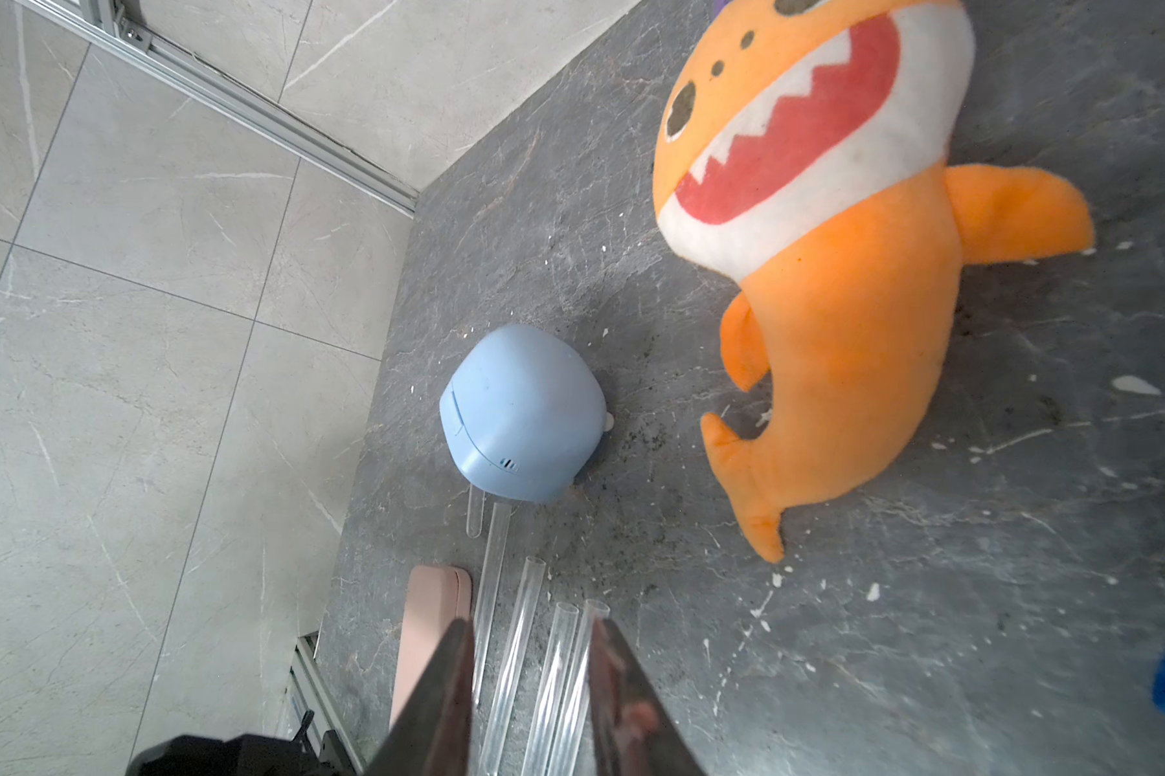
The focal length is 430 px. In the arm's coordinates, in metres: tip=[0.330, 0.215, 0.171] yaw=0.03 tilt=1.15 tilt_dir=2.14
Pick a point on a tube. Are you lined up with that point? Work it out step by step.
Tube: pixel (534, 567)
Spot straight below the gripper: (537, 636)
Offset right in the image ≈ -0.182 m
Offset up in the image ≈ 0.030 m
Image right, in the arm's axes = (cos(yaw), sin(yaw)) = (cos(0.03), sin(0.03)) = (1.000, 0.030)
Image up, in the arm's axes = (-sin(yaw), cos(yaw)) = (-0.030, 1.000)
Move = offset right × image right + offset up × image up = -0.182 × (1.000, 0.030) + 0.030 × (-0.030, 1.000) = (-0.183, 0.025) m
New position = tip + move = (0.330, 0.215) + (-0.183, 0.025) = (0.147, 0.240) m
Length of the move = √((-0.183)² + 0.025²) = 0.185 m
Lined up (within 0.02 m)? 0.185 ≥ 0.02, so no
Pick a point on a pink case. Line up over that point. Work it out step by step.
Pink case: pixel (439, 586)
Spot straight below the gripper: (537, 636)
Offset right in the image ≈ -0.279 m
Offset up in the image ≈ 0.020 m
Image right, in the arm's axes = (cos(yaw), sin(yaw)) = (cos(0.03), sin(0.03)) = (1.000, 0.030)
Image up, in the arm's axes = (-sin(yaw), cos(yaw)) = (-0.030, 1.000)
Move = offset right × image right + offset up × image up = -0.279 × (1.000, 0.030) + 0.020 × (-0.030, 1.000) = (-0.280, 0.012) m
New position = tip + move = (0.330, 0.215) + (-0.280, 0.012) = (0.050, 0.227) m
Length of the move = √((-0.280)² + 0.012²) = 0.280 m
Lined up to begin with (within 0.02 m)? 0.280 ≥ 0.02, so no
